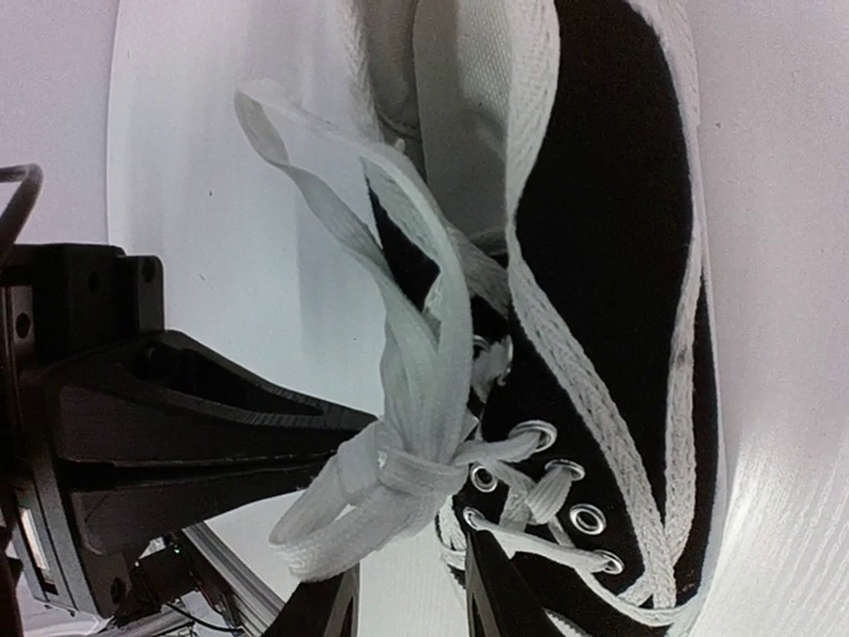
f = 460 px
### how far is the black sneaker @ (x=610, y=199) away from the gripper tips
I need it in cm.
8.2cm

